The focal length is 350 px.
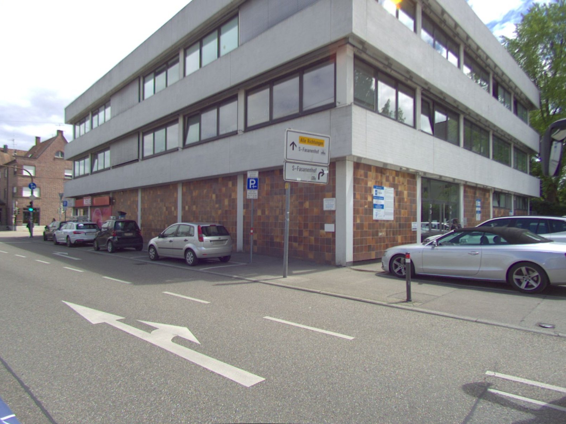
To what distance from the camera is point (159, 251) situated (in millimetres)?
12838

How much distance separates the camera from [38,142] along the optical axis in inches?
2080

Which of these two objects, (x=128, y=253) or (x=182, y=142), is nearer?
(x=128, y=253)

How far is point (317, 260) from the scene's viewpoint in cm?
1230

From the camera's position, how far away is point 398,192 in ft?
46.3

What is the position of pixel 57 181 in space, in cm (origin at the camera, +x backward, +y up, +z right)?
(-5010, 436, -3334)

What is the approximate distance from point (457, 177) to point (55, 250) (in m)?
21.2

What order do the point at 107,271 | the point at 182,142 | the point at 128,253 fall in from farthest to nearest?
1. the point at 182,142
2. the point at 128,253
3. the point at 107,271

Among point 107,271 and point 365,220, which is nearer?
point 107,271

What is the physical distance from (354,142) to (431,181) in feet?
24.3

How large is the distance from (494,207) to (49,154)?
5462cm

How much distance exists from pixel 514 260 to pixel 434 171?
306 inches

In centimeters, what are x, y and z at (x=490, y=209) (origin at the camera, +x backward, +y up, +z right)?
(-2276, 16, 1279)

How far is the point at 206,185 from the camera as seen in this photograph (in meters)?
17.1

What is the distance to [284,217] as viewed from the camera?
13421mm

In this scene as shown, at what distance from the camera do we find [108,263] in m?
13.0

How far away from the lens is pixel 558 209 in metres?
32.9

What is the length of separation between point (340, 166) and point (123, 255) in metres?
10.4

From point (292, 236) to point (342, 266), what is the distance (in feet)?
7.62

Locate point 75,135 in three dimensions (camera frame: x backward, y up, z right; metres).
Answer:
(-33.52, 7.38, -20.52)

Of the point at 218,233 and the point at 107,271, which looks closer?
the point at 107,271

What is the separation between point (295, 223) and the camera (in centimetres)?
1320

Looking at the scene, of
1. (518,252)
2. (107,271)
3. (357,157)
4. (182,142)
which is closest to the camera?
(518,252)
